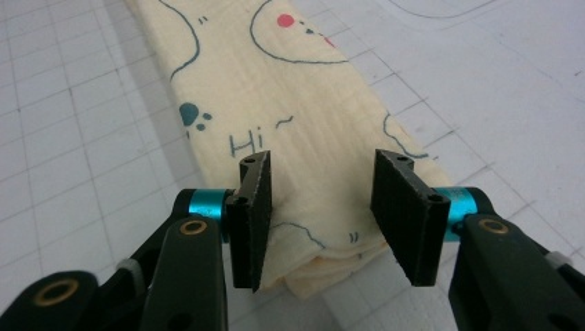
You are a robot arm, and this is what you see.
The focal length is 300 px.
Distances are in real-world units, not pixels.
Q: Calculate the distance from point (457, 42) to point (119, 86).
A: 17.2 cm
Q: distance camera point (119, 86)
A: 14.8 cm
Q: Is point (177, 211) more than 3.7 cm from where the picture was taken?
A: yes
Q: Which one is more distant from the lens: point (457, 42) or point (323, 130)?
A: point (457, 42)
Q: Kindly provide the distance between point (323, 130) and point (37, 191).
A: 11.9 cm
Q: How far away does point (37, 191) sit from the point where this was shot?
A: 12.2 cm
Q: the depth at point (370, 104)?
A: 11.2 cm
Q: What is the depth value of point (166, 15)?
A: 16.4 cm
